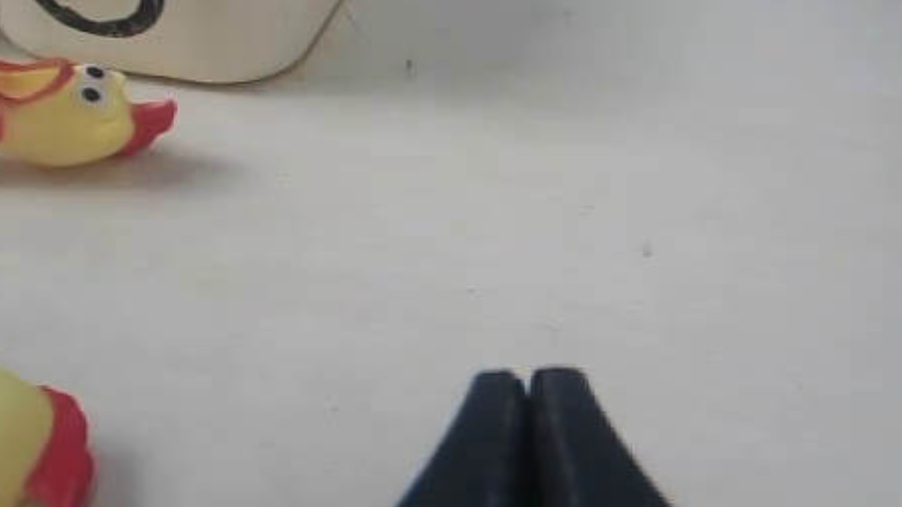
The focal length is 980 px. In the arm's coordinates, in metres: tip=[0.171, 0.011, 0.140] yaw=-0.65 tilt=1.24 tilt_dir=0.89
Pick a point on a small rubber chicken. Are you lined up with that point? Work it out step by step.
Small rubber chicken: at (40, 110)
Spot straight below the gripper: below the image
Offset right in the image ≈ -0.176 m
Offset up in the image ≈ 0.249 m
Image right, in the arm's axes = (cos(yaw), sin(yaw)) = (cos(-0.65), sin(-0.65)) = (0.796, -0.605)
Image up, in the arm's axes = (-sin(yaw), cos(yaw)) = (0.605, 0.796)
Move = offset right · image right + offset up · image up = -0.176 · (0.796, -0.605) + 0.249 · (0.605, 0.796) = (0.011, 0.305) m
New position = tip + move = (0.171, 0.011) + (0.011, 0.305) = (0.182, 0.316) m
Length of the move = √(0.011² + 0.305²) = 0.305 m
Lined up (within 0.02 m)? 0.305 ≥ 0.02, so no
